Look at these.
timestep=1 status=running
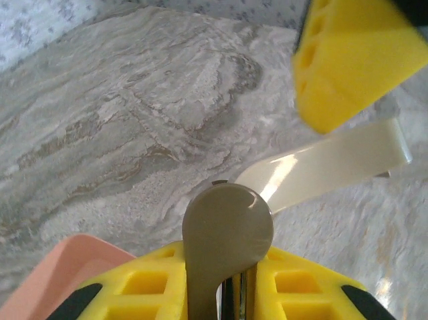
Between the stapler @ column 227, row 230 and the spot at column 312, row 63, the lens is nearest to the stapler @ column 227, row 230.
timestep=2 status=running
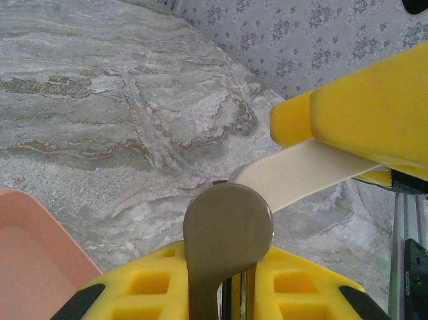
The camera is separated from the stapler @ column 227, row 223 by 7.3 cm.
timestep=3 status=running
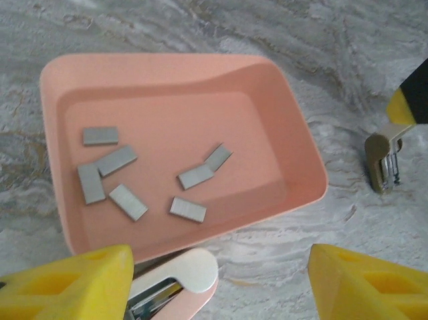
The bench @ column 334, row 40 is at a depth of 36.5 cm.
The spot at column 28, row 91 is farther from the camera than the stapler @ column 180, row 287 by 3.0 cm.
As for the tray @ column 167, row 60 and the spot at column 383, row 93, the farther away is the spot at column 383, row 93.
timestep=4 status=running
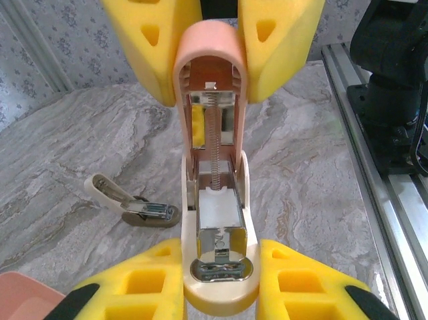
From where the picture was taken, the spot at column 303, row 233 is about 26.6 cm away.
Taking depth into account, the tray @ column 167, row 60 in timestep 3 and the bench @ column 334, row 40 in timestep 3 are 28.2 cm apart.
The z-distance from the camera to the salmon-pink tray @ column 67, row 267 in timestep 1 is 23.1 cm.
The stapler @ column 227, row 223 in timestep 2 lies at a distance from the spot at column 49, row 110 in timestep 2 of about 30.0 cm.
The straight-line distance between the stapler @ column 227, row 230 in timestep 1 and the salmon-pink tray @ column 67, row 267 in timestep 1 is 22.2 cm.
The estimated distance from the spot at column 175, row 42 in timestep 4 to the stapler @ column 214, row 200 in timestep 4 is 4.8 cm.
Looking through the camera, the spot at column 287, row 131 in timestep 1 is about 35.5 cm away.
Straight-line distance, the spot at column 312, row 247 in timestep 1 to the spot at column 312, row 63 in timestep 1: 20.3 cm.
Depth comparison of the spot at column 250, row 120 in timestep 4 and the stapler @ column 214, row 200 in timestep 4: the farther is the spot at column 250, row 120 in timestep 4.
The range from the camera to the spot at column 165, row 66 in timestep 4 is 7.1 cm.
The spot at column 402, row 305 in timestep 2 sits 33.5 cm from the camera.
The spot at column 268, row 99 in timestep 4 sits 47.2 cm from the camera.
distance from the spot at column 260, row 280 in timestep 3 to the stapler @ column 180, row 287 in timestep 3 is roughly 7.3 cm
